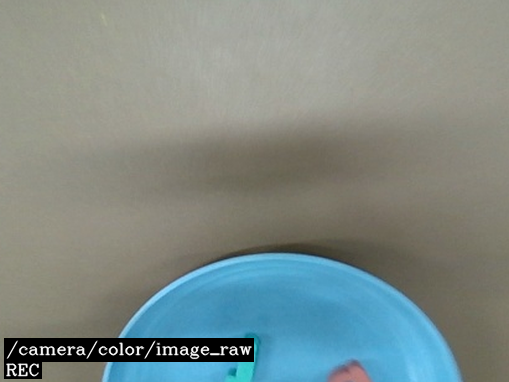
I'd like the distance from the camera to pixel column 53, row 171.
254mm
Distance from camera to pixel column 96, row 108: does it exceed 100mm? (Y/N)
Y
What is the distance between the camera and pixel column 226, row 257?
259mm
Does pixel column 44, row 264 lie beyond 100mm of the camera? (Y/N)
Y
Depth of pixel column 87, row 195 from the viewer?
255mm
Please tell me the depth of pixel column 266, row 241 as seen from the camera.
255mm
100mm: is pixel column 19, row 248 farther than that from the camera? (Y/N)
Y
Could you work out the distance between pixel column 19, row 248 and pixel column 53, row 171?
49mm
